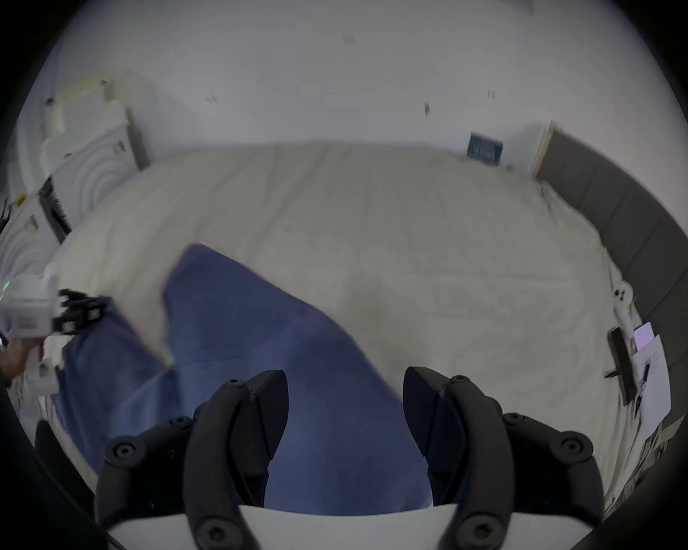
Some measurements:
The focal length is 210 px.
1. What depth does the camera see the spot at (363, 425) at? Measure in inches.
5.8in
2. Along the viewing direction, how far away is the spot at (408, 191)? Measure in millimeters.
395mm
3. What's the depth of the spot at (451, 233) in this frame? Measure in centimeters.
31.3cm
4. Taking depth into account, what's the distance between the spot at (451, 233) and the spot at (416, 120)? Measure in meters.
0.702m
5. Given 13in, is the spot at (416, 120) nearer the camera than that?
no
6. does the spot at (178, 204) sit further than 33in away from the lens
no
